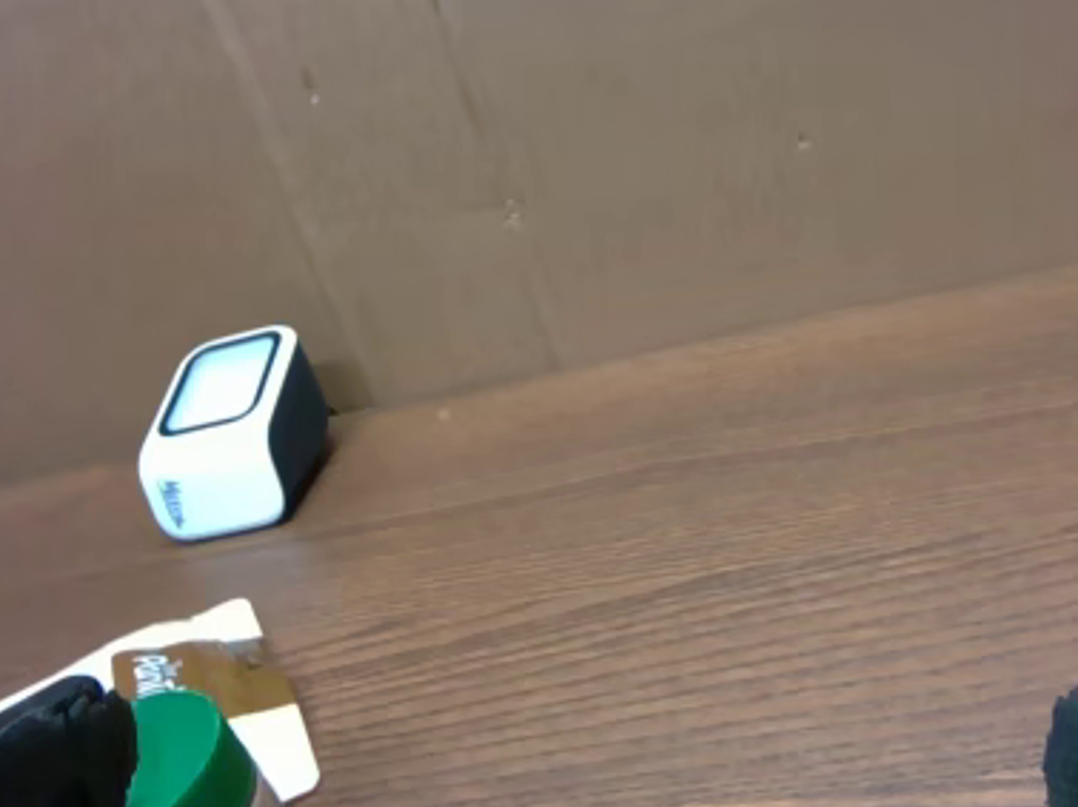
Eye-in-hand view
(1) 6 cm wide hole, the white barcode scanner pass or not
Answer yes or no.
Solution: No
